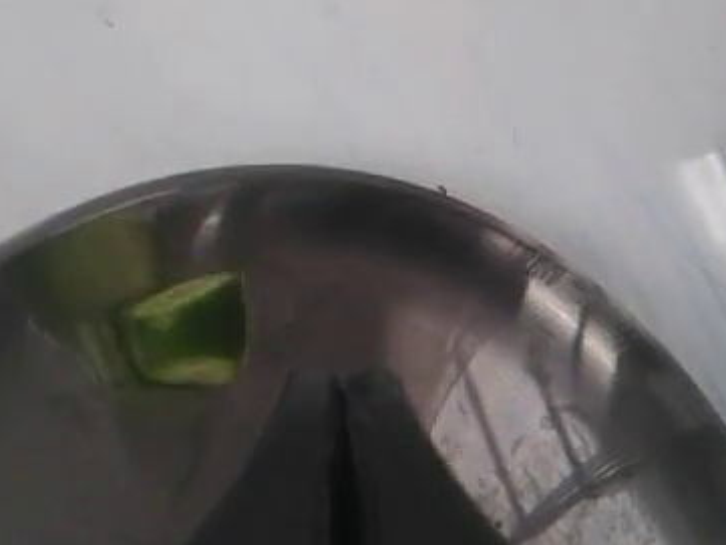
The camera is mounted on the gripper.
The estimated depth of the vegetable at (188, 328) from the camera is 23 cm.
From where the picture was taken, point (322, 204) is about 25 cm away.
Point (47, 220) lies at roughly 22 cm from the camera.
Seen from the camera, point (457, 254) lies at a depth of 27 cm.
Point (324, 226) appears at a camera distance of 26 cm.
Out of point (670, 541) and point (489, 11), closest to the camera is point (670, 541).
Seen from the camera, point (258, 491) lies at a depth of 9 cm.
